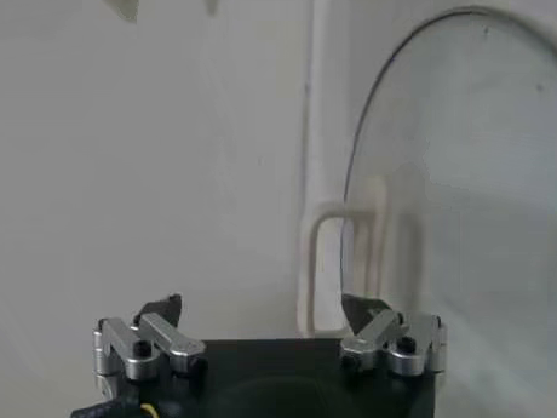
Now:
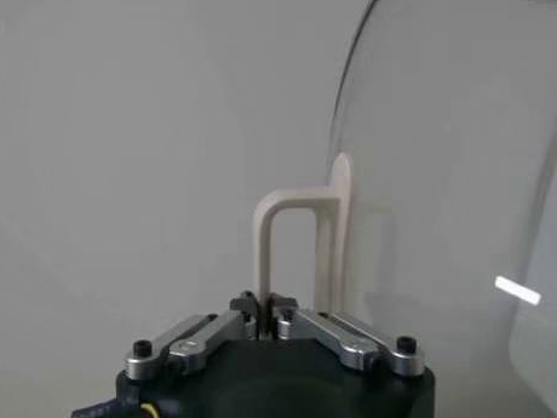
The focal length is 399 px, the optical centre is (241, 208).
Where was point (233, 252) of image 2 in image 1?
[44, 229]
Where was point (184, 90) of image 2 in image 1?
out of view
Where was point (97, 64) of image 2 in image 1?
out of view
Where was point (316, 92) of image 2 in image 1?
[98, 80]
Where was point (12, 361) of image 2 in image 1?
out of view
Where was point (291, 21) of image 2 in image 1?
[67, 19]
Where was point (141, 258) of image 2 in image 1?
out of view
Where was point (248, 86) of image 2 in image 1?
[37, 77]
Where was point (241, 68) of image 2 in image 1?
[28, 62]
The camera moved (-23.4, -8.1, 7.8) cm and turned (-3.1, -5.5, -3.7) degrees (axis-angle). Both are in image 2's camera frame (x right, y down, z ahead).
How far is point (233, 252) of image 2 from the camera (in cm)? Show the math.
Same point in image 1: (44, 229)
Lens distortion: small
Without the rotation = (44, 229) rotated by (3.1, 5.5, 3.7) degrees = (89, 196)
Parallax in x = 89 − 233 = -144 px
Pixels from centre = 89 − 241 = -152 px
Depth = (focal length × move right − pixels from centre × move ahead) ÷ parallax = (399 × (-23.4) − (-152) × 7.8) ÷ (-144) = (-9336.6 − (-1185.6)) ÷ (-144) = -8151 ÷ (-144) = 56.6 cm
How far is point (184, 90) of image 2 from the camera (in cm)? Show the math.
Same point in image 1: out of view, so can't triangulate
Depth ≈ 50.7 cm
